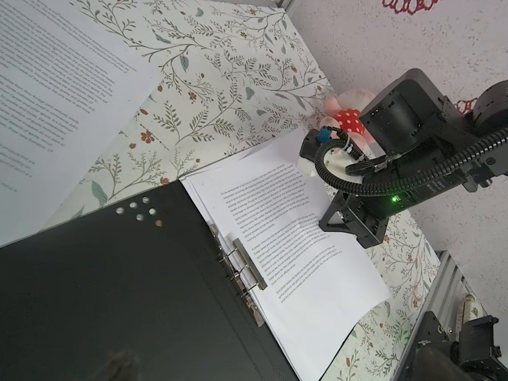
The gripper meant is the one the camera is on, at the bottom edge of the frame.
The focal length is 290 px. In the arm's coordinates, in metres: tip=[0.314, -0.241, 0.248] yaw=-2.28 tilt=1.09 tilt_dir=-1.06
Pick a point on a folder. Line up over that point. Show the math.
Folder: at (73, 302)
Spot straight below the gripper: (137, 376)
Error right in the image ≈ -0.067 m
Error up in the image ≈ 0.055 m
Image right, in the arm's axes = (cos(yaw), sin(yaw)) = (cos(-2.28), sin(-2.28)) = (-0.651, -0.759)
Image up, in the arm's axes = (-sin(yaw), cos(yaw)) = (0.759, -0.651)
Move = error right · image right + error up · image up = -0.067 · (-0.651, -0.759) + 0.055 · (0.759, -0.651) = (0.085, 0.015) m
New position = tip + move = (0.314, -0.241) + (0.085, 0.015) = (0.399, -0.226) m
Length of the move = √(0.085² + 0.015²) = 0.086 m
Lined up to begin with (within 0.02 m)? 0.086 ≥ 0.02, so no
